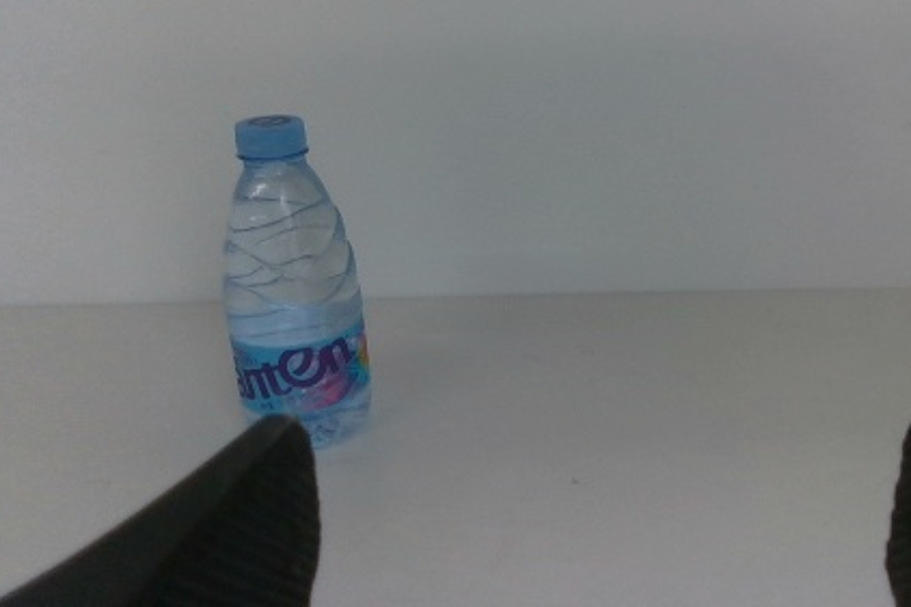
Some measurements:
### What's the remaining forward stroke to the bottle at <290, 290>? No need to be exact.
32 centimetres

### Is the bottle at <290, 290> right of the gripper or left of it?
Left

